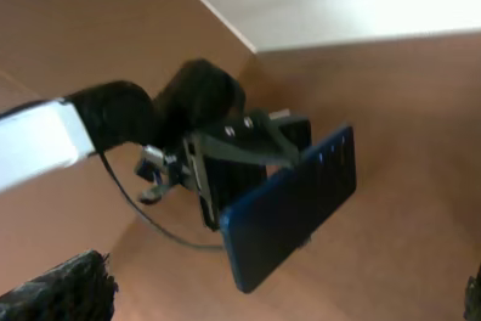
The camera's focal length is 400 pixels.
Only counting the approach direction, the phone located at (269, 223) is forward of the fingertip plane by 165 millimetres.
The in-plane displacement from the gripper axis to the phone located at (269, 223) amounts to 20 millimetres left and 112 millimetres down.
